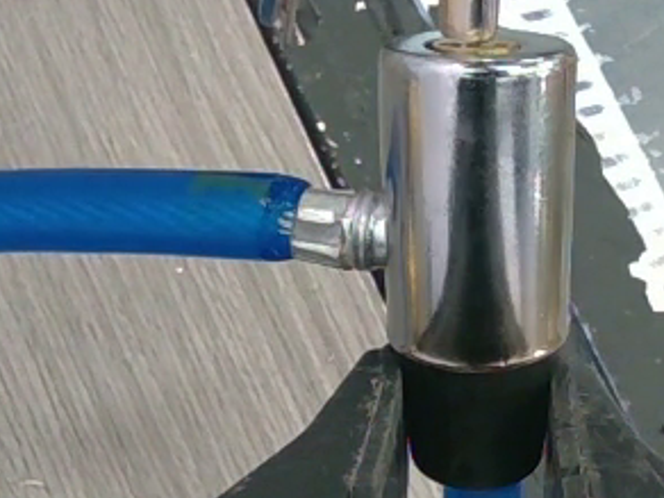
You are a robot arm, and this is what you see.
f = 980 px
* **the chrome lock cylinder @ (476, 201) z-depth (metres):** 0.11
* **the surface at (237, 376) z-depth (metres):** 0.30
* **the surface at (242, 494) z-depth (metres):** 0.10
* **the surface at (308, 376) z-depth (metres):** 0.31
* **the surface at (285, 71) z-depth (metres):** 0.35
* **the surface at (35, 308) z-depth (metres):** 0.29
